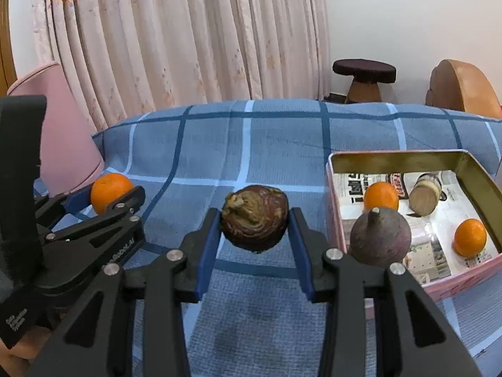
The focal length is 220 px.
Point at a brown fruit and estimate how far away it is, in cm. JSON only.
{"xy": [256, 217], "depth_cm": 10.6}
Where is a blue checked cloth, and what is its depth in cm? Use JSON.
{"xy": [259, 144], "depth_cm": 28.1}
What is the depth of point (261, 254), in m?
0.175
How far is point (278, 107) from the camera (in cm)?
29.1
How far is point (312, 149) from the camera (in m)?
0.263
